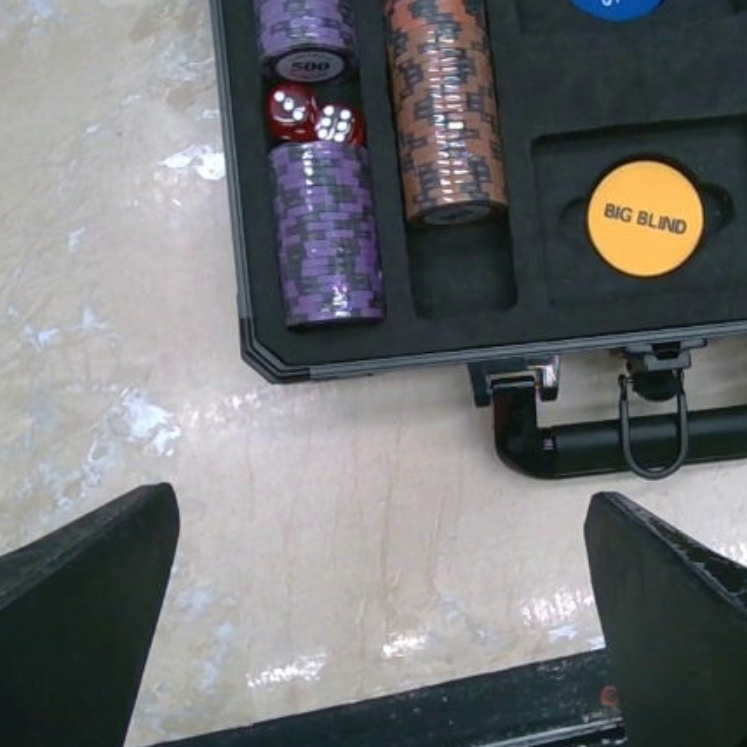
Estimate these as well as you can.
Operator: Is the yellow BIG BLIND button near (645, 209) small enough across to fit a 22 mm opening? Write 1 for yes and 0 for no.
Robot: 0
